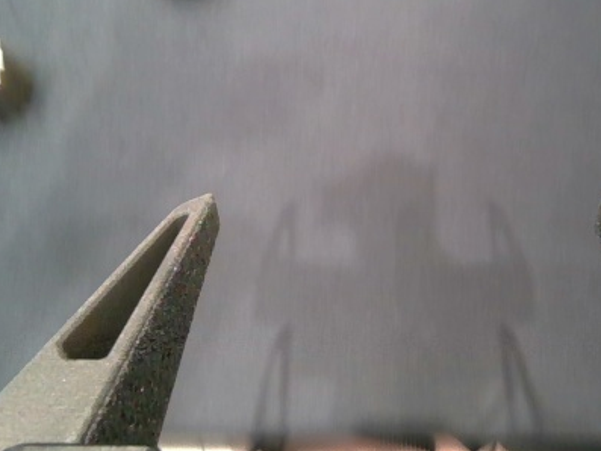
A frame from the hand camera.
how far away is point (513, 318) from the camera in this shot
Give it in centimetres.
22.3 centimetres.

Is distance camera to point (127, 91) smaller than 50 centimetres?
yes

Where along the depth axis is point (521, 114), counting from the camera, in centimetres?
Point (521, 114) sits about 26.0 centimetres away.

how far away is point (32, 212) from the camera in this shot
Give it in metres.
It's 0.268 metres away.

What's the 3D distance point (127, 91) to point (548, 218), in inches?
Best guess: 9.4 inches.

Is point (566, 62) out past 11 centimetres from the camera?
yes

